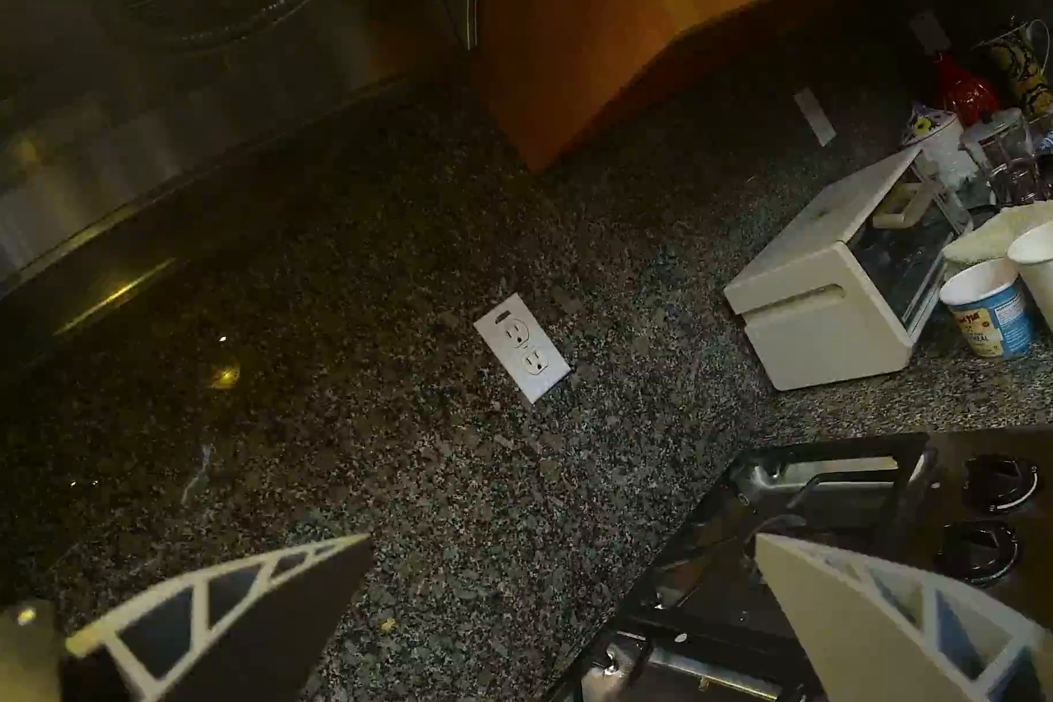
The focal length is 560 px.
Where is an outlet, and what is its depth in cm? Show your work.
Location: (513, 335)
Edges: (494, 307), (551, 387)
Size in the image = sqrt((551 - 494)^2 + (387 - 307)^2) = 98 px
Real size: about 11.3 cm
Depth = focal length * real size / size in the image = 560 * 11.3 / 98 = 64.6 cm
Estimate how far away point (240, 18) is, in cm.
38.1
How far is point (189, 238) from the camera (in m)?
0.483
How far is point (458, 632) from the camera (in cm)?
56.8
